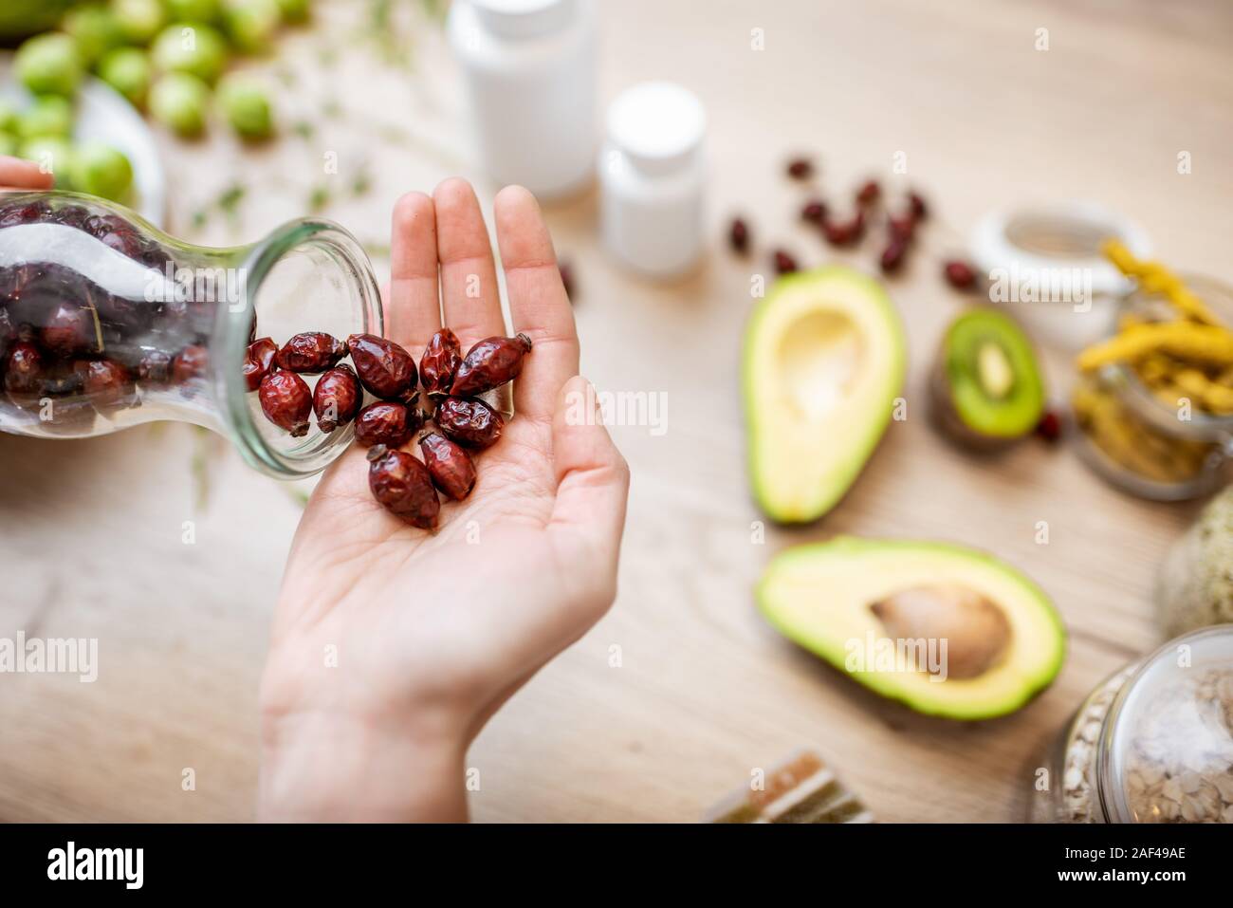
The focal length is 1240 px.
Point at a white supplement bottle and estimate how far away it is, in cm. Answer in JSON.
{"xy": [653, 177], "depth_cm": 47.4}
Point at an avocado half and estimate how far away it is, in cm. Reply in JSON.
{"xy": [908, 606], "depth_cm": 41.5}
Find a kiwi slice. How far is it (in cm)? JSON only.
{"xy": [986, 381], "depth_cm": 46.1}
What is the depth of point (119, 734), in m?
0.431
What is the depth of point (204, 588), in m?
0.453
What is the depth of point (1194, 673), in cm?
36.8
